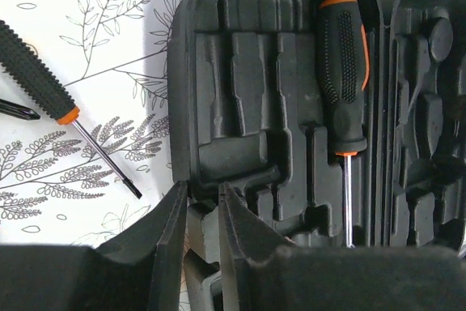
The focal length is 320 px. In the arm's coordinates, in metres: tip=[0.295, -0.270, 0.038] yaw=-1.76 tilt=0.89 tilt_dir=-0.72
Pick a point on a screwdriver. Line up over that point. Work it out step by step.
Screwdriver: at (19, 60)
Spot straight below the gripper: (201, 188)
Gap right in the picture ~ -0.071 m
Gap up in the picture ~ 0.057 m
Picture right, in the arm's axes = (cos(yaw), sin(yaw)) = (cos(-1.76), sin(-1.76)) = (-0.188, -0.982)
Picture up, in the arm's axes = (-sin(yaw), cos(yaw)) = (0.982, -0.188)
Move = gap right * picture right + gap up * picture up = -0.071 * (-0.188, -0.982) + 0.057 * (0.982, -0.188) = (0.069, 0.059) m
New position = tip + move = (0.295, -0.270) + (0.069, 0.059) = (0.364, -0.211) m
Distance to move = sqrt(0.069**2 + 0.059**2) = 0.091 m
Already lined up (within 0.02 m)? 0.091 >= 0.02, so no
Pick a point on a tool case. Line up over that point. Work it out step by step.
Tool case: at (247, 128)
Spot straight below the gripper: (201, 188)
Gap right in the picture ~ 0.029 m
Gap up in the picture ~ 0.027 m
Picture right, in the arm's axes = (cos(yaw), sin(yaw)) = (cos(-1.76), sin(-1.76)) = (-0.188, -0.982)
Picture up, in the arm's axes = (-sin(yaw), cos(yaw)) = (0.982, -0.188)
Move = gap right * picture right + gap up * picture up = 0.029 * (-0.188, -0.982) + 0.027 * (0.982, -0.188) = (0.021, -0.034) m
New position = tip + move = (0.295, -0.270) + (0.021, -0.034) = (0.316, -0.304) m
Distance to move = sqrt(0.021**2 + (-0.034)**2) = 0.040 m
Already lined up (within 0.02 m)? 0.040 >= 0.02, so no
